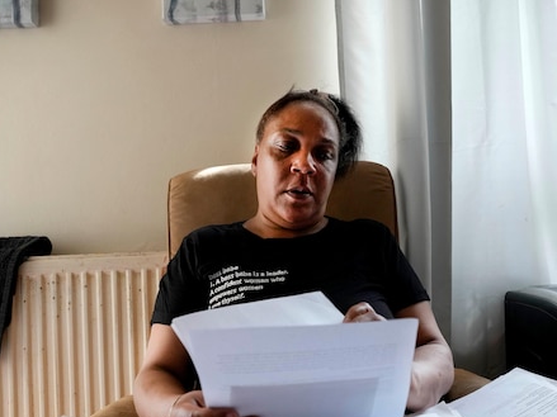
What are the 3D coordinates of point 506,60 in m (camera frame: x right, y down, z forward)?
(0.54, -0.35, 1.33)

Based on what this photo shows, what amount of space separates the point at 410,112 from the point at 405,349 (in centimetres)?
83

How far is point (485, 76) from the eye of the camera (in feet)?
4.36

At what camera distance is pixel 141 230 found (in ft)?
4.74

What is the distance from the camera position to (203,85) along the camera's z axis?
4.81 ft

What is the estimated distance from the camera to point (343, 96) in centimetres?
134

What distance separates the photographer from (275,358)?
1.69 ft

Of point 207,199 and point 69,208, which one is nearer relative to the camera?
point 207,199

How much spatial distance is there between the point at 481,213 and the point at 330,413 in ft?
2.85

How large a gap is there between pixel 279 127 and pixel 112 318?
1.94ft

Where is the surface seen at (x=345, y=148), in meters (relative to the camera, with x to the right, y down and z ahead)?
(0.14, -0.12, 1.18)

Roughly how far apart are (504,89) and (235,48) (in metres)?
0.66

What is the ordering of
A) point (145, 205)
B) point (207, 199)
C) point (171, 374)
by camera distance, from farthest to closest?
point (145, 205) > point (207, 199) > point (171, 374)

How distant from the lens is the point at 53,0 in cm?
150

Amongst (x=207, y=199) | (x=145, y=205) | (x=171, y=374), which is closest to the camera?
(x=171, y=374)

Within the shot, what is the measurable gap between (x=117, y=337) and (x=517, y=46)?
1.14m

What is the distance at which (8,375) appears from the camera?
130 cm

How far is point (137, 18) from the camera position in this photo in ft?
4.86

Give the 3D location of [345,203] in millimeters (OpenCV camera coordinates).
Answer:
(144, -9, 1207)

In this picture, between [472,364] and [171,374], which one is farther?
[472,364]

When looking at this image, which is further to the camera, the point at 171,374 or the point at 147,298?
the point at 147,298

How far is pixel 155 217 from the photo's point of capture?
4.76 ft

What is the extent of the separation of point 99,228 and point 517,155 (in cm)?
101
